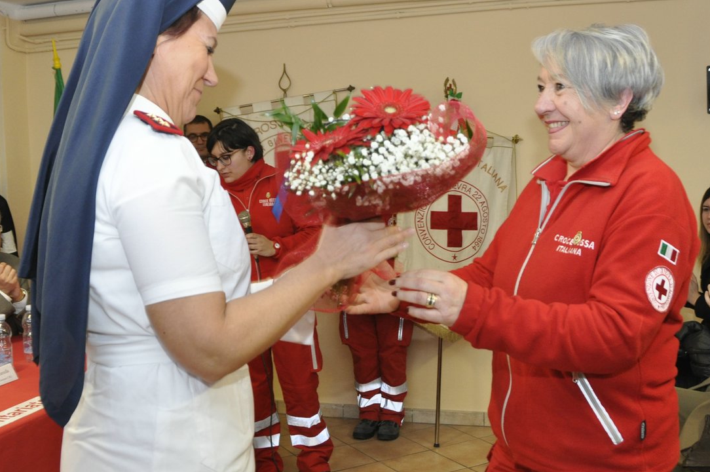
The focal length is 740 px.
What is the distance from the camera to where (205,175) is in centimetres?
131

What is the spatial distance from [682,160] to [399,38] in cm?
198

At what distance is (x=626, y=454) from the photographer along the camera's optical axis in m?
1.65

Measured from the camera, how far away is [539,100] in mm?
1860

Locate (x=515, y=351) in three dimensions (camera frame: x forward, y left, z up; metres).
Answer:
(1.55, -0.33, -0.24)

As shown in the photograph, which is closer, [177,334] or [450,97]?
[177,334]

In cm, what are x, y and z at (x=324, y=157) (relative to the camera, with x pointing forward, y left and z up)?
(144, 6, 15)

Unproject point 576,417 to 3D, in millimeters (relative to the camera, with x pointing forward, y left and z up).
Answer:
(1674, -498, -407)

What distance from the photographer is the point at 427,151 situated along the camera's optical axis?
1450 mm

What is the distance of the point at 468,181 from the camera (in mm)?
4851

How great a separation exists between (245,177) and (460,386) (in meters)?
2.06

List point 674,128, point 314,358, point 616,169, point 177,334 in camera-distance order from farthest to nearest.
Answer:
point 674,128 > point 314,358 > point 616,169 > point 177,334

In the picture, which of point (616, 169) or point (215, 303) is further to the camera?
point (616, 169)

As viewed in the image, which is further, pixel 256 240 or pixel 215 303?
pixel 256 240

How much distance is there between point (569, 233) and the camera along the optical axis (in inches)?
67.5

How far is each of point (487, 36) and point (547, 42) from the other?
10.2 ft

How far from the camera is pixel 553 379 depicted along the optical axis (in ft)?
5.64

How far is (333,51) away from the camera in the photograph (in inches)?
202

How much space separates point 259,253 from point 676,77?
279 cm

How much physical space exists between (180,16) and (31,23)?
499 centimetres

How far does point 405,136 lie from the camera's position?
4.70ft

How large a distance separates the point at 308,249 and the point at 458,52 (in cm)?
348

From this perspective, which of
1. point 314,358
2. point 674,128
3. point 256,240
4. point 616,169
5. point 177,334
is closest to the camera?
point 177,334
